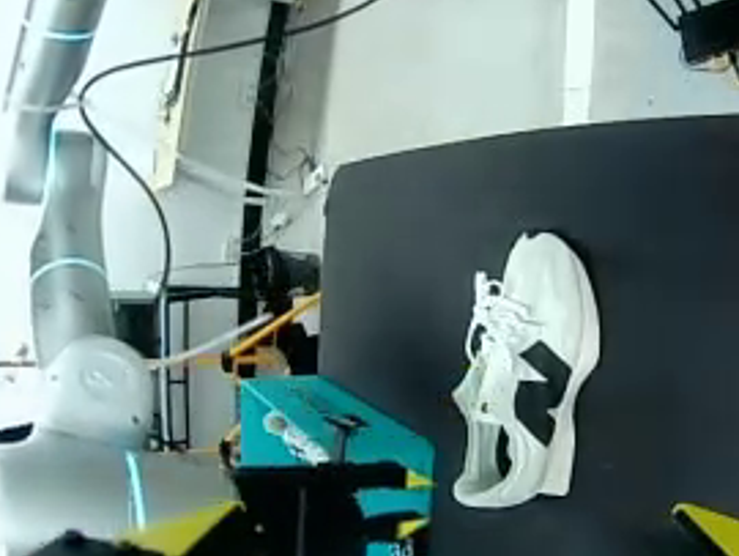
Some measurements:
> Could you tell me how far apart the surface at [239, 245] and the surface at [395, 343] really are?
2.93m.
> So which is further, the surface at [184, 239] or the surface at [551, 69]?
The surface at [184, 239].
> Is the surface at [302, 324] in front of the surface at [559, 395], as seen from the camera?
No.
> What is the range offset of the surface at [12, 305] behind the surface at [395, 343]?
2.07m.
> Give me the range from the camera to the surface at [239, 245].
3.65m.
